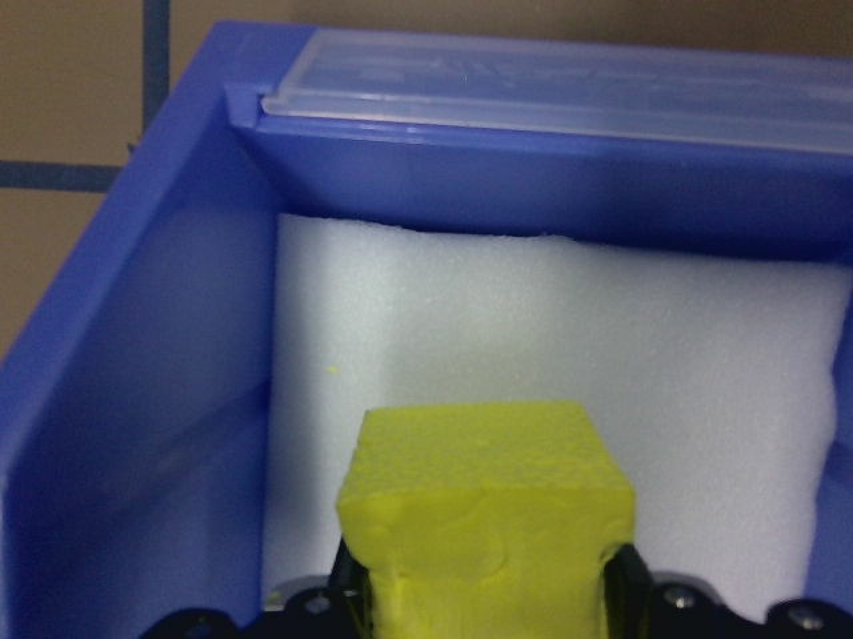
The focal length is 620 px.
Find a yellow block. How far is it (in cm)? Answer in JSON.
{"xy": [487, 534], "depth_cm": 13.4}
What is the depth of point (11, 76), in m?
0.221
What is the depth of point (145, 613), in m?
0.141
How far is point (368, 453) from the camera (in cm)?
15.1
